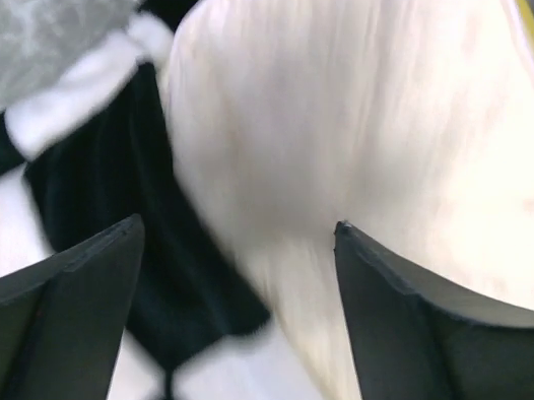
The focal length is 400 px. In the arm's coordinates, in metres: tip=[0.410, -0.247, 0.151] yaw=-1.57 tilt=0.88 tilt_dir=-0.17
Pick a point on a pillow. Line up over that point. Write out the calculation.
Pillow: at (363, 80)
Going straight down, the gripper lands at: (219, 213)
Error right in the image ≈ 0.052 m
Error up in the image ≈ 0.060 m
Image right, in the arm's axes = (cos(yaw), sin(yaw)) = (cos(-1.57), sin(-1.57)) = (0.001, -1.000)
Image up, in the arm's axes = (-sin(yaw), cos(yaw)) = (1.000, 0.001)
Move = error right · image right + error up · image up = 0.052 · (0.001, -1.000) + 0.060 · (1.000, 0.001) = (0.060, -0.052) m
Goal = tip + move = (0.410, -0.247) + (0.060, -0.052) = (0.470, -0.299) m
Length of the move = √(0.060² + (-0.052)²) = 0.079 m
Lined up before moving (within 0.02 m)? 0.079 ≥ 0.02, so no
